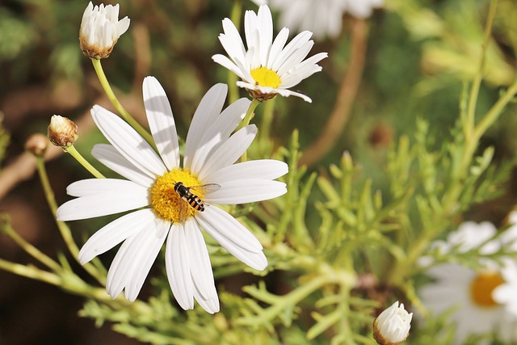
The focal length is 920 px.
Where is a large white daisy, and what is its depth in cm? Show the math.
Pixel: (167, 203)
Endpoints: (114, 296), (225, 86)
Apparent size = √((225 - 114)² + (296 - 86)²) = 238 px
Real size ≈ 4.9 cm
Depth = focal length × real size / apparent size = 920 × 4.9 / 238 = 18.9 cm
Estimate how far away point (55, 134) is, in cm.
18.3
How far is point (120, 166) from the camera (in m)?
0.20
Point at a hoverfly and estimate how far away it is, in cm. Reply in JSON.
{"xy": [193, 196], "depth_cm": 19.1}
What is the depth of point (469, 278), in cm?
29.4
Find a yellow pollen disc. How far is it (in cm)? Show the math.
Pixel: (170, 197)
Endpoints: (167, 220), (178, 169)
Apparent size = √((178 - 167)² + (220 - 169)²) = 52 px
Real size ≈ 1.1 cm
Depth = focal length × real size / apparent size = 920 × 1.1 / 52 = 19.5 cm
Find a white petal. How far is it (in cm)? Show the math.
Pixel: (161, 122)
Endpoints: (149, 77), (173, 168)
Apparent size = √((173 - 149)² + (168 - 77)²) = 94 px
Real size ≈ 2.0 cm
Depth = focal length × real size / apparent size = 920 × 2.0 / 94 = 19.6 cm
